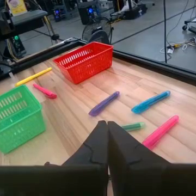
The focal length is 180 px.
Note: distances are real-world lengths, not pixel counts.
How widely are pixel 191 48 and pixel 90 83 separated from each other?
7.987 ft

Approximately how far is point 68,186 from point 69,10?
7677 millimetres

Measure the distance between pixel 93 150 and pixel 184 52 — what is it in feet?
8.786

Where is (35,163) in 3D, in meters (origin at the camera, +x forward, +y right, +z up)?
(0.287, -0.105, -0.110)

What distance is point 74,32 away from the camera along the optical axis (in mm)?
4890

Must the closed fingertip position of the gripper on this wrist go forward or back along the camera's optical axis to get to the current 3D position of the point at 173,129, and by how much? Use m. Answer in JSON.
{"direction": "forward", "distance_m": 0.172}

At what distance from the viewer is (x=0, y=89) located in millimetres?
589

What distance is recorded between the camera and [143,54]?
2.684m

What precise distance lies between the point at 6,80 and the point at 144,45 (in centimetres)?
271.1

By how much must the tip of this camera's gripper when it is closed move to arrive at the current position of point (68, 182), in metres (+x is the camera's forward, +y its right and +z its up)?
(-0.075, -0.011, 0.002)

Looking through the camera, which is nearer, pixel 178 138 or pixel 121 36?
pixel 178 138

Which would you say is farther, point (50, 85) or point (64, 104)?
point (50, 85)

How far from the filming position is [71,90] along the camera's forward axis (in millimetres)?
459

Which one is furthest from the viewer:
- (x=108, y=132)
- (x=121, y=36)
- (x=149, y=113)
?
(x=121, y=36)

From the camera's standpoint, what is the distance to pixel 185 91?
1.151 ft

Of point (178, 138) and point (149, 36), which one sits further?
point (149, 36)

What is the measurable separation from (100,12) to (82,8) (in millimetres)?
591

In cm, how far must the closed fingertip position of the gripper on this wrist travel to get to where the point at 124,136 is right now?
2.9

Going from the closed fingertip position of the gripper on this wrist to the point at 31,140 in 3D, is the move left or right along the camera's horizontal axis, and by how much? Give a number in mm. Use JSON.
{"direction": "left", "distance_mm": 135}

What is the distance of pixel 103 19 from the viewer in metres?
5.094

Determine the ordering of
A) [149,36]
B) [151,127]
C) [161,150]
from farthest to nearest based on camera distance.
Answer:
[149,36], [151,127], [161,150]

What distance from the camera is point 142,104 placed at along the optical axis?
33.8 centimetres

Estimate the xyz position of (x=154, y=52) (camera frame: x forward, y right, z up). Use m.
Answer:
(2.643, 0.840, 0.673)

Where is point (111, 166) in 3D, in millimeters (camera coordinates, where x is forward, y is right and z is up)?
(85, 6, -33)

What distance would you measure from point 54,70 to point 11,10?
3.130ft

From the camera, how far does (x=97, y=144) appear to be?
7.3 centimetres

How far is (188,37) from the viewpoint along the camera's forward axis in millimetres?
2799
